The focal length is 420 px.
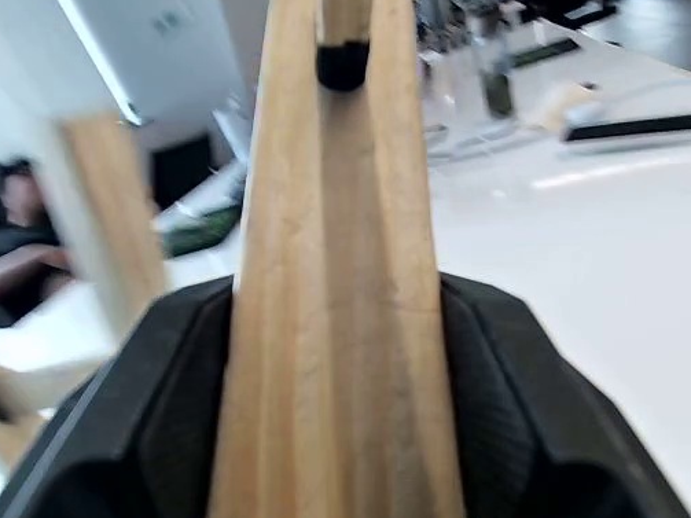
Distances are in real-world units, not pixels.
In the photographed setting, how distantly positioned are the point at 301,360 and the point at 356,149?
0.05 m

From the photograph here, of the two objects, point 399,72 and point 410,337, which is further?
point 399,72

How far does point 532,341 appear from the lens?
0.210ft

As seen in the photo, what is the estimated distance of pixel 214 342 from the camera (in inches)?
2.93

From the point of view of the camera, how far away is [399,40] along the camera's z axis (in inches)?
4.31

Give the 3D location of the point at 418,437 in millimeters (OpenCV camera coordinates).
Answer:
(12, 31, 71)

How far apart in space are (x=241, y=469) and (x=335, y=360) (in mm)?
25

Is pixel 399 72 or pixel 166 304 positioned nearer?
pixel 166 304

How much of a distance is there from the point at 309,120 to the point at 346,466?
7.6 centimetres

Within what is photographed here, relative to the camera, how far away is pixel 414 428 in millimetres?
72

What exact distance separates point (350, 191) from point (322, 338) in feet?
0.11

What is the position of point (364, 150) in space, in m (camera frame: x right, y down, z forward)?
(0.004, -0.025, 0.098)

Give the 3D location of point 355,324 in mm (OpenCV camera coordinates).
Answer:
(2, 13, 81)

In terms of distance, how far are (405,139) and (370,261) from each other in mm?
32

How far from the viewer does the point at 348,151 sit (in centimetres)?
9.8

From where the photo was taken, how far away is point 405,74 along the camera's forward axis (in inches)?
4.14

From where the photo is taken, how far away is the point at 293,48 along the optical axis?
0.360ft

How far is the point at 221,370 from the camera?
77mm

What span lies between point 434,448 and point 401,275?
3.2 centimetres

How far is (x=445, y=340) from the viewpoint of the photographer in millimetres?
81

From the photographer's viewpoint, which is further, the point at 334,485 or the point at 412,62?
the point at 412,62
